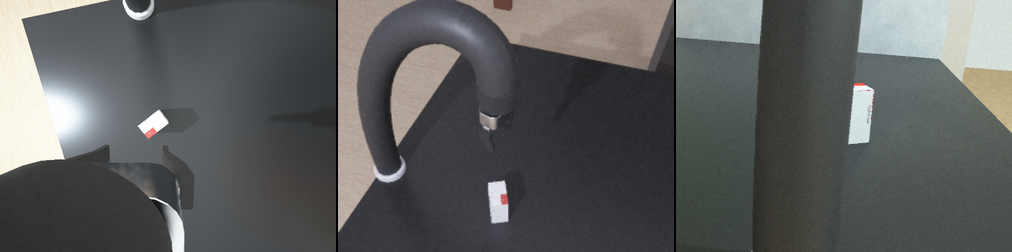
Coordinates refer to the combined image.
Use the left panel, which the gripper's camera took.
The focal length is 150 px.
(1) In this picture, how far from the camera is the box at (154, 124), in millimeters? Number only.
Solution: 387
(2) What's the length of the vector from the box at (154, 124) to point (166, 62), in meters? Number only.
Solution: 0.209
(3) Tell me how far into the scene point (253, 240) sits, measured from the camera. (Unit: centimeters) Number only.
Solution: 54.2
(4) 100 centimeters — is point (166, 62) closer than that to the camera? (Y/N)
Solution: Y
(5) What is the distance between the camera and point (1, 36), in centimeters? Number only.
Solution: 102.3
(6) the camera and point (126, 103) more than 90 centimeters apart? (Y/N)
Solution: N
